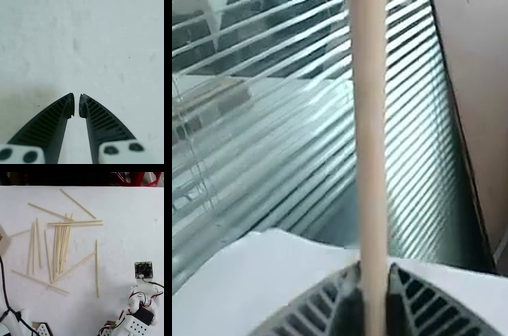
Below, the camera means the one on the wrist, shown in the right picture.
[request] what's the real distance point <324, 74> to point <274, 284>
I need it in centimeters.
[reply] About 35.1 cm
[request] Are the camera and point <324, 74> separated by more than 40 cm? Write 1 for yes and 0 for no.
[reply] 1
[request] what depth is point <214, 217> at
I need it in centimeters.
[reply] About 62.3 cm
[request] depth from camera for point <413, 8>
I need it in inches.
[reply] About 38.9 in
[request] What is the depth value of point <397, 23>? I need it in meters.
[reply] About 0.940 m
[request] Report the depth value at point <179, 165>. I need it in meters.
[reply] About 0.583 m
